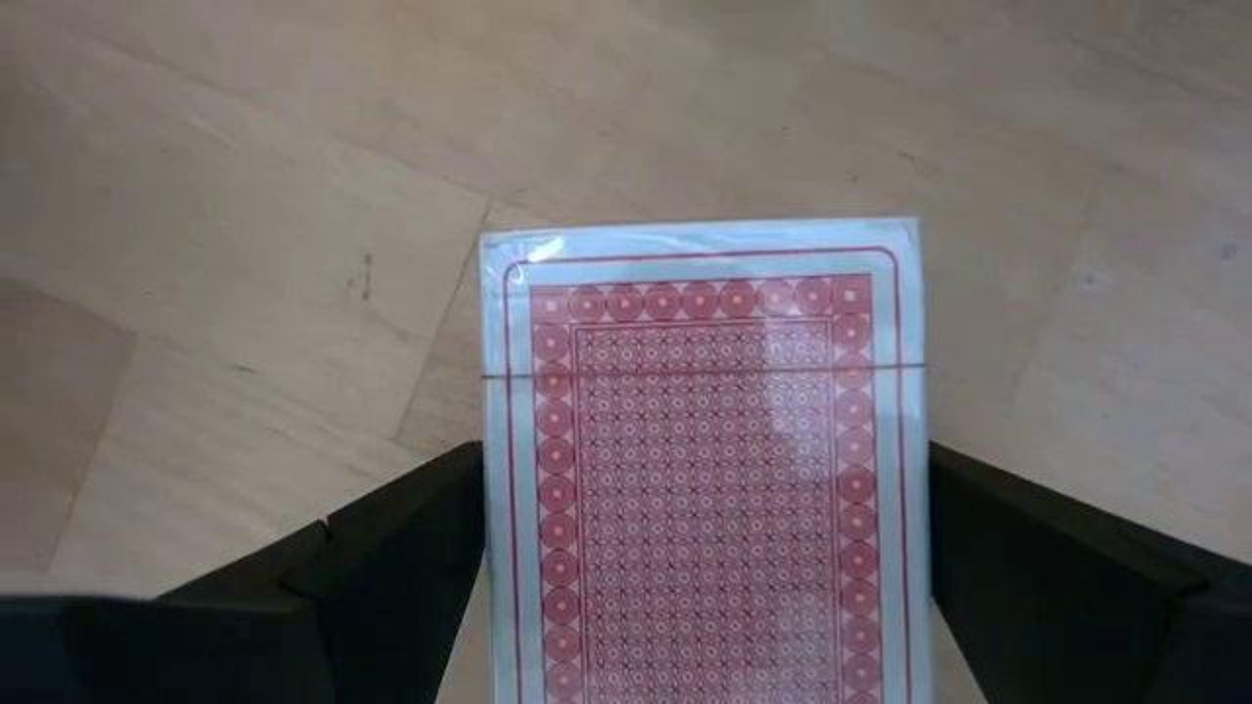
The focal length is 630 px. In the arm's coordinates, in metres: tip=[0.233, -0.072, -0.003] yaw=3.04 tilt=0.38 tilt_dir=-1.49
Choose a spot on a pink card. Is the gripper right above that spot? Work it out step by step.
Pink card: pixel (705, 452)
Going straight down, the gripper lands at: (690, 463)
Error right in the picture ≈ 0.003 m
Error up in the picture ≈ 0.004 m
Picture right, in the arm's axes = (cos(yaw), sin(yaw)) = (cos(3.04), sin(3.04)) = (-0.995, 0.101)
Picture up, in the arm's axes = (-sin(yaw), cos(yaw)) = (-0.101, -0.995)
Move = error right · picture right + error up · picture up = 0.003 · (-0.995, 0.101) + 0.004 · (-0.101, -0.995) = (-0.003, -0.004) m
New position = tip + move = (0.233, -0.072) + (-0.003, -0.004) = (0.230, -0.076) m
Distance to move = √((-0.003)² + (-0.004)²) = 0.005 m
Lined up (within 0.02 m)? 0.005 < 0.02, so yes
